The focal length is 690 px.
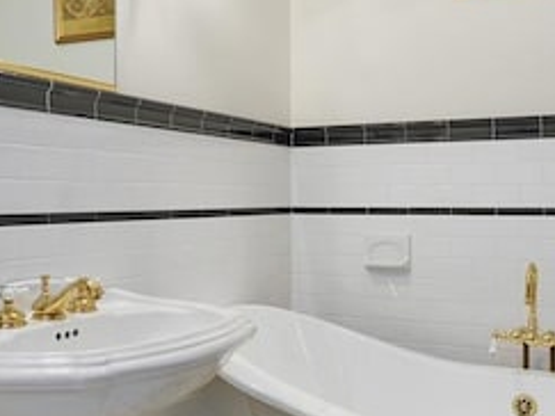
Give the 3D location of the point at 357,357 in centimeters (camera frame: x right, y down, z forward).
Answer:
(27, 50, 227)

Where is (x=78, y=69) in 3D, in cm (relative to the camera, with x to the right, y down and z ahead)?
(-51, -36, 180)

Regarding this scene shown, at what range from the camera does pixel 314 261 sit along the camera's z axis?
2.72m

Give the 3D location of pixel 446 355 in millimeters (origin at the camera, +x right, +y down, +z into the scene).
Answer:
(624, 542, 2490)

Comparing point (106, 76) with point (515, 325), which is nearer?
point (106, 76)

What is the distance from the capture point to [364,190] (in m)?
2.63

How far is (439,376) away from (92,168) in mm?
1244

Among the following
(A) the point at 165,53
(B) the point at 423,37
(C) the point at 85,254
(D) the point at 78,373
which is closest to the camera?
(D) the point at 78,373

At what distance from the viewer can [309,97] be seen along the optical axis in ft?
9.04

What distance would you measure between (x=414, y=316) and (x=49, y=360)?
1.68 meters

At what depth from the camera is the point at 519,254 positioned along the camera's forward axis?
7.73 ft

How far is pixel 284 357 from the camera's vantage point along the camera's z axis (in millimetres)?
2179

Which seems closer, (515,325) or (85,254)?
(85,254)

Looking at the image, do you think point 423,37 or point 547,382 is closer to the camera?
point 547,382

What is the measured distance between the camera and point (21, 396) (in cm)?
113

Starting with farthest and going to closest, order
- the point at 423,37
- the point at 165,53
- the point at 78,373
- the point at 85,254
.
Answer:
the point at 423,37, the point at 165,53, the point at 85,254, the point at 78,373

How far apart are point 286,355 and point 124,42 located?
1.07 metres

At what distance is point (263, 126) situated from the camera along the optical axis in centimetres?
257

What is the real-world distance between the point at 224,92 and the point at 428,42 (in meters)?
0.79

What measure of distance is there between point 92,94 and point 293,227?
1163 mm

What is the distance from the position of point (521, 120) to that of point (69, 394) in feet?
6.01

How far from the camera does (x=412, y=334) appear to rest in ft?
8.34

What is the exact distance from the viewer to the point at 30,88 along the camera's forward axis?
1623mm
